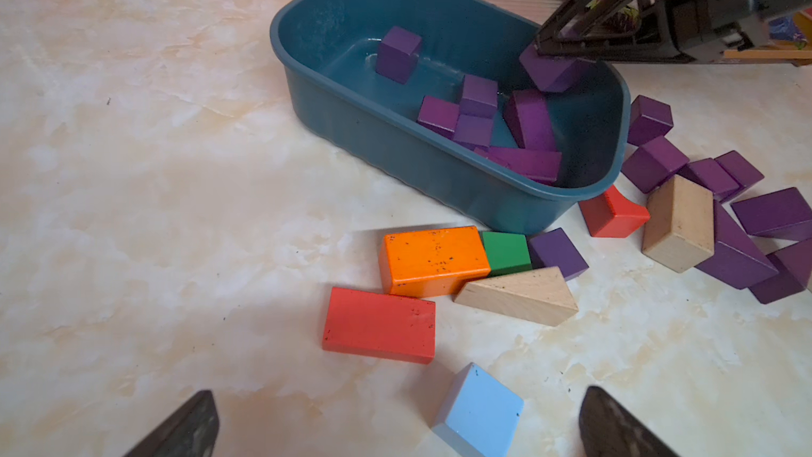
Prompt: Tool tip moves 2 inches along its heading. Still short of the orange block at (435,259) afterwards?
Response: yes

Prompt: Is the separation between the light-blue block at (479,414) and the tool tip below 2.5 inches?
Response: no

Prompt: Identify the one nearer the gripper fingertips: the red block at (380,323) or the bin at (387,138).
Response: the red block

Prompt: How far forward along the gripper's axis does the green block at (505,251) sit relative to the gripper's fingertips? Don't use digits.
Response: five inches

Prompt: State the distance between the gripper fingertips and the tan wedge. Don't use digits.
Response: five inches

